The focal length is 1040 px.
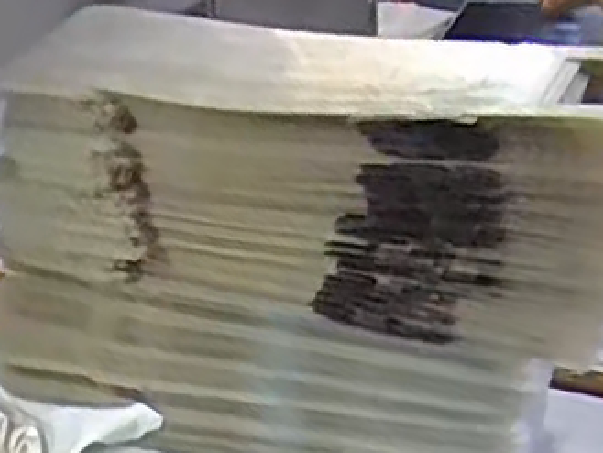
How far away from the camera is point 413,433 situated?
55.4 cm

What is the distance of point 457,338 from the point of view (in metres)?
0.505

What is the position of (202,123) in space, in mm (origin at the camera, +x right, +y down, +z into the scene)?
(-49, -50, 510)

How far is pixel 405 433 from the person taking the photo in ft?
1.820

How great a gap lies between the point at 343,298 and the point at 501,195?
0.340ft

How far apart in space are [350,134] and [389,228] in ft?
0.152

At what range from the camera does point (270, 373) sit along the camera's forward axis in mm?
566

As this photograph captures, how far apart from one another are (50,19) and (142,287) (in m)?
0.594

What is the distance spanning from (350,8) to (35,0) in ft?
1.095

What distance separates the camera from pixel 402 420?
0.553 meters

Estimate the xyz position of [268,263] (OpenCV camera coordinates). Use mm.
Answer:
(-17, 19, 534)

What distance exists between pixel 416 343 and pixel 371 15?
0.569 metres

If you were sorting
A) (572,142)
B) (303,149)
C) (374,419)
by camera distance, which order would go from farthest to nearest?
(374,419) → (303,149) → (572,142)

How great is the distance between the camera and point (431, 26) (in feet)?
4.203

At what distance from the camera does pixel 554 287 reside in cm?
46.9

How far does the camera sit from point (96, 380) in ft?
1.988

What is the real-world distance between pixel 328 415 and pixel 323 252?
0.343 feet

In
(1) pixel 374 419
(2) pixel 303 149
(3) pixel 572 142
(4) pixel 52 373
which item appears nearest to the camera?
(3) pixel 572 142

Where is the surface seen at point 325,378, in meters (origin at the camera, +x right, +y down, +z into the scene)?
(0.013, 0.082, 0.557)

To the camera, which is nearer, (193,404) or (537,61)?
(537,61)

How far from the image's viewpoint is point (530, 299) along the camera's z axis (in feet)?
1.568

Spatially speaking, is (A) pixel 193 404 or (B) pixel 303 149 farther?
(A) pixel 193 404

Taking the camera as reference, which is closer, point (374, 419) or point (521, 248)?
point (521, 248)
